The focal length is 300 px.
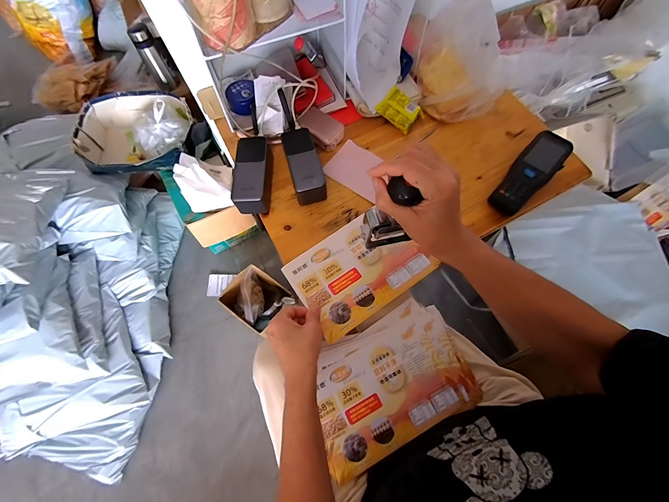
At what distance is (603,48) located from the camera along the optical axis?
1016 millimetres

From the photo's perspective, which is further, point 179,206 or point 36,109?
point 36,109

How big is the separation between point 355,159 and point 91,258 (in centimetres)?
81.4

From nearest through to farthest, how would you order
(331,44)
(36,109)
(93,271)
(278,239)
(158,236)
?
1. (278,239)
2. (331,44)
3. (93,271)
4. (158,236)
5. (36,109)

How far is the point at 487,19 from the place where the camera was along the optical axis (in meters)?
0.560

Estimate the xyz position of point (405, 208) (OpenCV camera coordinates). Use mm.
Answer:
(72, -43, 301)

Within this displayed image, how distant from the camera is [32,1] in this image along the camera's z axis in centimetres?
119.0

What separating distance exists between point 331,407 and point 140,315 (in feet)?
2.411

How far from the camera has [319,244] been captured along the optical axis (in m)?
0.486

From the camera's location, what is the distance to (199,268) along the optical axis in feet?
3.408

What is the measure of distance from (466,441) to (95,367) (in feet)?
2.938

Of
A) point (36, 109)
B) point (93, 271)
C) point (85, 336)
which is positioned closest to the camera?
point (85, 336)

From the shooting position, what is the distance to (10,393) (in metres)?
0.721

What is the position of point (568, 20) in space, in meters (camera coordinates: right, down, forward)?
(0.840, -0.826, 1.075)

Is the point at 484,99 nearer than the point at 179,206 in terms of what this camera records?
Yes

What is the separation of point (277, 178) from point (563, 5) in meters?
1.313

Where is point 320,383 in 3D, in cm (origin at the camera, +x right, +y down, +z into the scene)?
(-2.0, 19.6, 44.1)

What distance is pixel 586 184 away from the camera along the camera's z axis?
2.829ft

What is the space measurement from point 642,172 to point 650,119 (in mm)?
162

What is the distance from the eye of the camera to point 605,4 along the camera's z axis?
1.238 meters

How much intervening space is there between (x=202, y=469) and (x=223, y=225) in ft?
2.229

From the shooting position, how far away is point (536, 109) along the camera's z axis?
2.587 feet

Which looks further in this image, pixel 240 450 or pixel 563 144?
pixel 240 450
